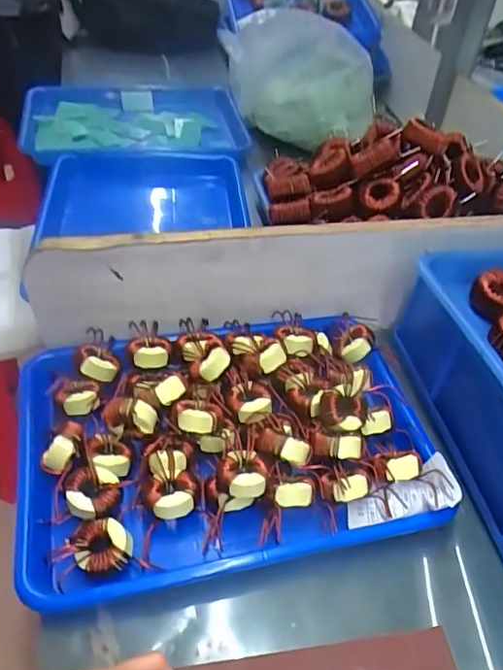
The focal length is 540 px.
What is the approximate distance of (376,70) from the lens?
0.97 metres

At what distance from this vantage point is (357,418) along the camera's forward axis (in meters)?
0.44

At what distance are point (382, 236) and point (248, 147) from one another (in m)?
0.38

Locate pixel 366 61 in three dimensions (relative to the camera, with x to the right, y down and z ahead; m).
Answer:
(0.164, -0.380, 0.817)

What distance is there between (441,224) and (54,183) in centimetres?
53.0

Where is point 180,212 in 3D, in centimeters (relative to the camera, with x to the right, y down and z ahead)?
(-9.1, -15.5, 73.6)

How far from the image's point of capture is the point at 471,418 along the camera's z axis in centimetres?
48.6

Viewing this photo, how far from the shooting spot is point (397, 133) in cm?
62.3

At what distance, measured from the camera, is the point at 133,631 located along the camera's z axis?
1.170ft

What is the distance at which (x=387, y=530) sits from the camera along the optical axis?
389 millimetres

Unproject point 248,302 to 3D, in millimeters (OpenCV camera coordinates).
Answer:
(-3, -30, 539)

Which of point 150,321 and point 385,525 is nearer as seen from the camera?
point 385,525

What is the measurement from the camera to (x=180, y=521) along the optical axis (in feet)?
1.41

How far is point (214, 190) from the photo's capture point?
0.84 meters

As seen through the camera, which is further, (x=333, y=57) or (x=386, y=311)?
(x=333, y=57)

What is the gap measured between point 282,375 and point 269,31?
516mm

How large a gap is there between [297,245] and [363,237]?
2.55 inches

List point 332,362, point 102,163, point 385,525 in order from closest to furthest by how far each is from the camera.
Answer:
point 385,525
point 332,362
point 102,163

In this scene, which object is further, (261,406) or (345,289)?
(345,289)

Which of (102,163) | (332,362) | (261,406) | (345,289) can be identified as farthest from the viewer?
(102,163)

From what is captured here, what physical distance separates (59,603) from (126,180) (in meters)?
0.61

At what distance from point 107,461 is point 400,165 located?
44.8 cm

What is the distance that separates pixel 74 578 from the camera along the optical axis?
35.8 centimetres
